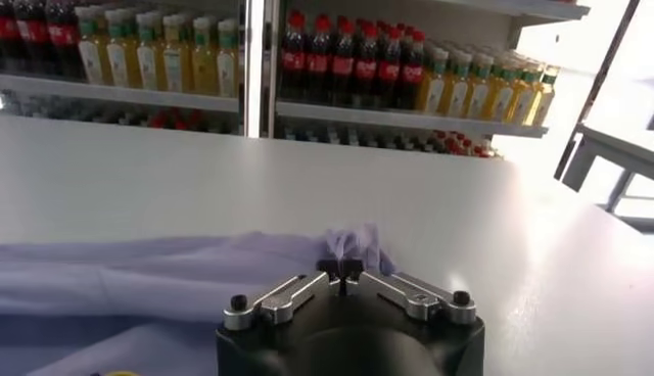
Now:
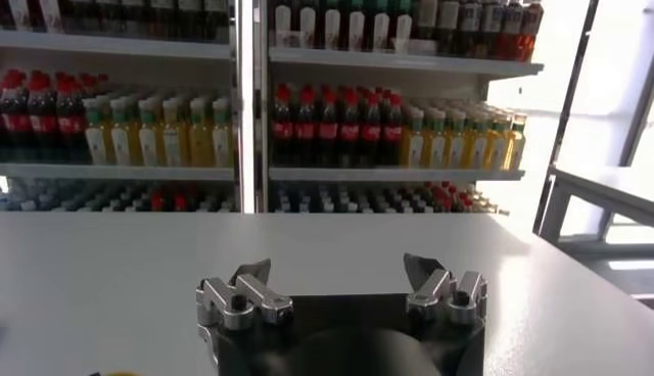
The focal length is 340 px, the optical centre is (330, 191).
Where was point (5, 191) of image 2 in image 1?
[0, 107]
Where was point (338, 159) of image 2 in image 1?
[351, 99]
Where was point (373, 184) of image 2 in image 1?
[385, 129]
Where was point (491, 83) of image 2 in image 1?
[524, 29]
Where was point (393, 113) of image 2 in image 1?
[415, 52]
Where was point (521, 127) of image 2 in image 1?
[552, 79]
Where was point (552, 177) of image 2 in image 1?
[578, 136]
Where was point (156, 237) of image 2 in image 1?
[148, 153]
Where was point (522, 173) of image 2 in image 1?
[545, 130]
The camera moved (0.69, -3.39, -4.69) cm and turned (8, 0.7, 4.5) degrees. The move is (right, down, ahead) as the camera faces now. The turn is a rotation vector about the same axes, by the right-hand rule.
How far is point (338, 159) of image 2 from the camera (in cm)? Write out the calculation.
Same point in image 1: (351, 99)
Lens distortion: small
With the camera's turn undone = (351, 99) rotated by (-8, -0.7, -4.5) degrees = (341, 147)
Parallax in y = 147 − 159 = -12 px
Pixels from centre = 147 − 191 = -44 px
Depth = (focal length × move down − pixels from centre × move ahead) / parallax = (340 × (-3.39) − (-44) × (-4.69)) / (-12) = (-1152.6 − 206.36) / (-12) = -1358.96 / (-12) = 113.2 cm
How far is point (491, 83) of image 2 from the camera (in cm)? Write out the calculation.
Same point in image 1: (524, 29)
Lens distortion: small
With the camera's turn undone = (524, 29) rotated by (-8, -0.7, -4.5) degrees = (497, 71)
Parallax in y = 71 − 83 = -12 px
Pixels from centre = 71 − 191 = -120 px
Depth = (focal length × move down − pixels from centre × move ahead) / parallax = (340 × (-3.39) − (-120) × (-4.69)) / (-12) = (-1152.6 − 562.8) / (-12) = -1715.4 / (-12) = 143.0 cm
